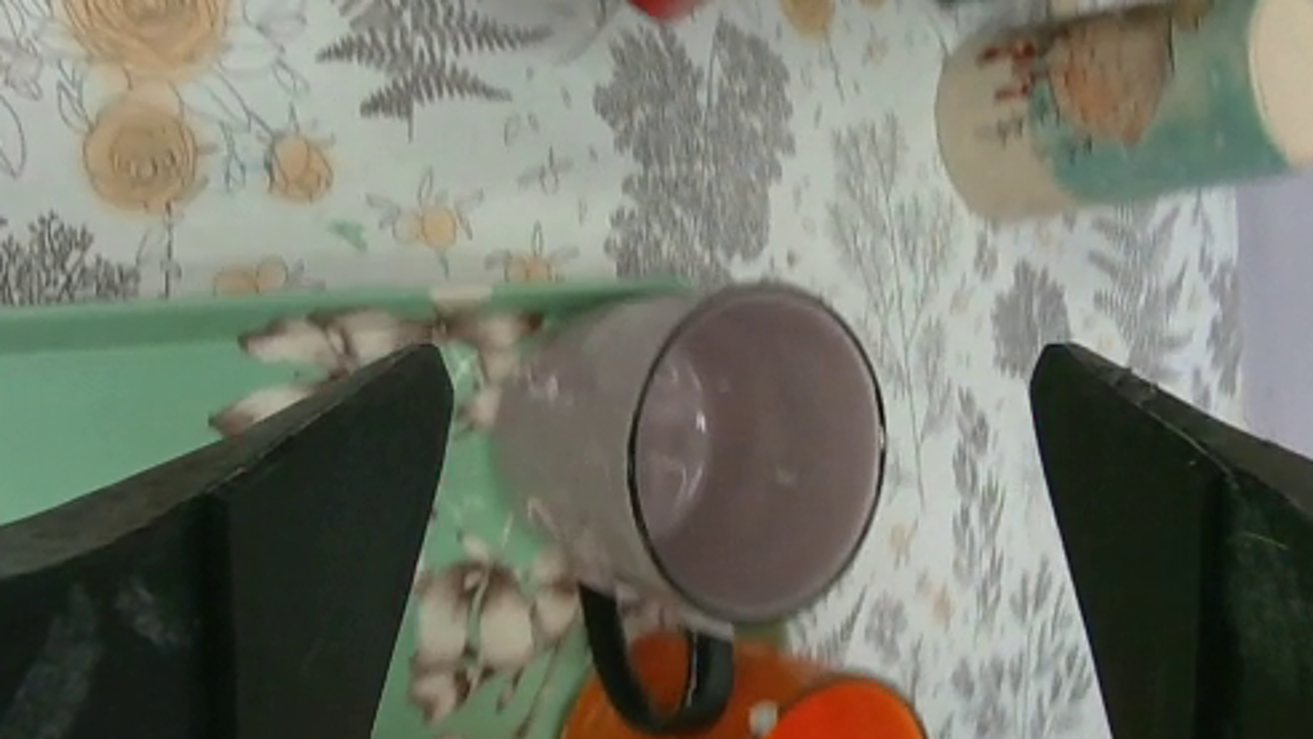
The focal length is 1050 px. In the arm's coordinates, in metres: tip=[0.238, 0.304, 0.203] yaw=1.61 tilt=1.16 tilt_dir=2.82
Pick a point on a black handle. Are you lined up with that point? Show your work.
Black handle: at (708, 694)
Spot straight below the gripper: (318, 394)
Offset right in the image ~ 0.079 m
Offset up in the image ~ -0.078 m
Image right, in the arm's axes = (cos(yaw), sin(yaw)) = (cos(1.61), sin(1.61)) = (-0.039, 0.999)
Image up, in the arm's axes = (-sin(yaw), cos(yaw)) = (-0.999, -0.039)
Move = offset right * image right + offset up * image up = 0.079 * (-0.039, 0.999) + (-0.078) * (-0.999, -0.039) = (0.075, 0.082) m
Goal = tip + move = (0.238, 0.304) + (0.075, 0.082) = (0.313, 0.386) m
Distance to move = sqrt(0.075**2 + 0.082**2) = 0.111 m
Lined up (within 0.02 m)? 0.111 >= 0.02, so no
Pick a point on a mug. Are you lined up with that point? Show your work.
Mug: at (1194, 89)
Spot straight below the gripper: (318, 394)
Offset right in the image ~ 0.267 m
Offset up in the image ~ 0.111 m
Image right, in the arm's axes = (cos(yaw), sin(yaw)) = (cos(1.61), sin(1.61)) = (-0.039, 0.999)
Image up, in the arm's axes = (-sin(yaw), cos(yaw)) = (-0.999, -0.039)
Move = offset right * image right + offset up * image up = 0.267 * (-0.039, 0.999) + 0.111 * (-0.999, -0.039) = (-0.121, 0.262) m
Goal = tip + move = (0.238, 0.304) + (-0.121, 0.262) = (0.117, 0.566) m
Distance to move = sqrt((-0.121)**2 + 0.262**2) = 0.289 m
Lined up (within 0.02 m)? 0.289 >= 0.02, so no
